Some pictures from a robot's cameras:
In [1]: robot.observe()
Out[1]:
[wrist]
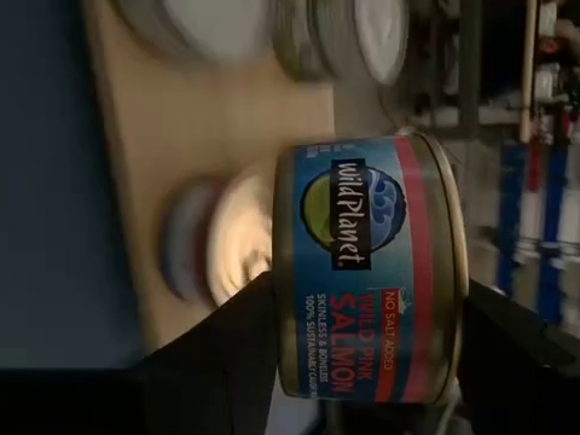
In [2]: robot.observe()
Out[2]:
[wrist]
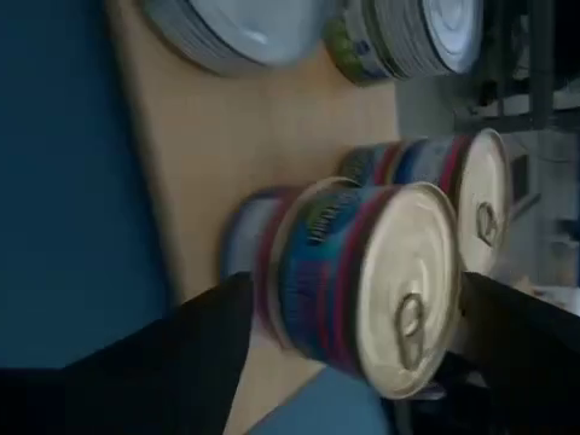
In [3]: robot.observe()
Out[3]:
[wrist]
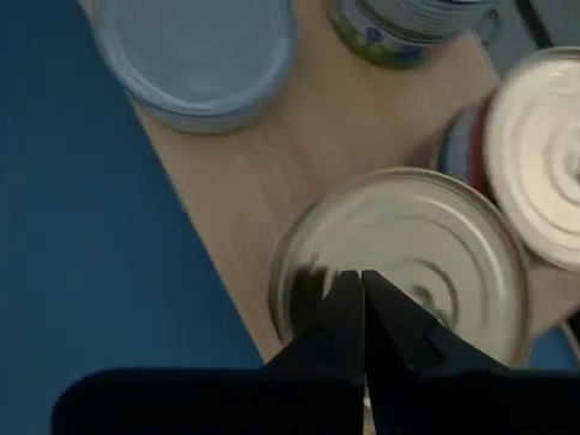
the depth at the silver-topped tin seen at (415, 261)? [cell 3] 12.3 centimeters.
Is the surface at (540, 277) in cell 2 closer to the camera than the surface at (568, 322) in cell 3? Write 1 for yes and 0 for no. 0
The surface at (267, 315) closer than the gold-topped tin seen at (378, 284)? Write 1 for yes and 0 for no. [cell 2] 0
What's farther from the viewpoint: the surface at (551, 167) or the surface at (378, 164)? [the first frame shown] The surface at (551, 167).
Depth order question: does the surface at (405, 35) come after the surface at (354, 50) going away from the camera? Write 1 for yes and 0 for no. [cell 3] 0
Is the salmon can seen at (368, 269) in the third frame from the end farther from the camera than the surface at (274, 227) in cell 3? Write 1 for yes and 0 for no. 0
